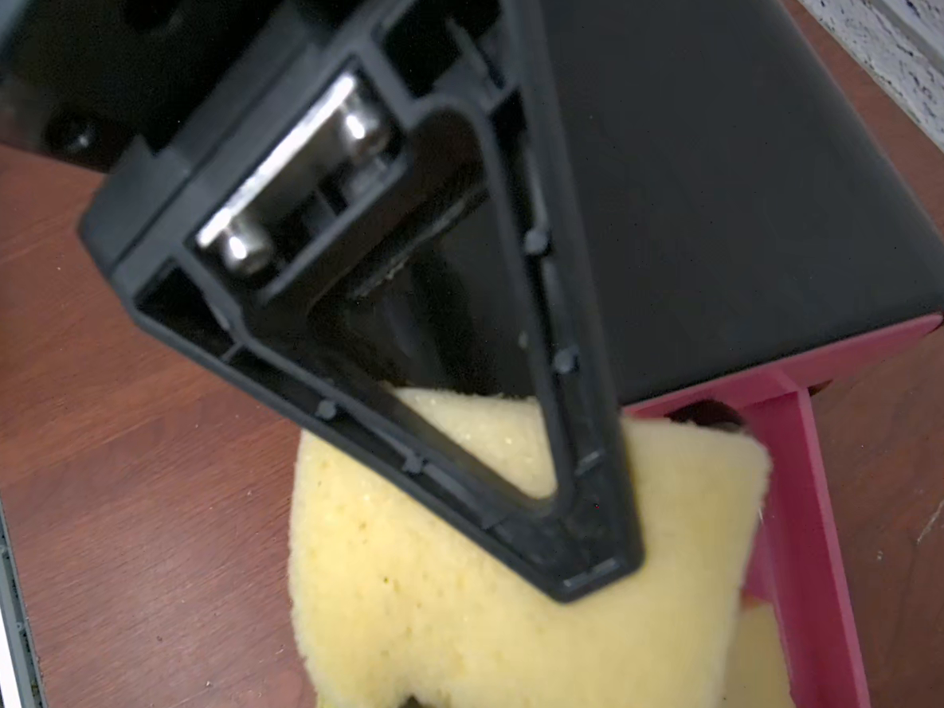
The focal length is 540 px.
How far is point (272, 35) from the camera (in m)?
0.07
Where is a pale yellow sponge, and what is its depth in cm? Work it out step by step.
Location: (572, 697)
Opposite edges: (307, 666), (724, 666)
Span in the image = 724 - 307 = 417 px
True span ≈ 6.6 cm
Depth = focal length * true span / span in the image = 540 * 6.6 / 417 = 8.5 cm
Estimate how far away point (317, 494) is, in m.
0.09
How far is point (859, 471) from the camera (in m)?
0.33
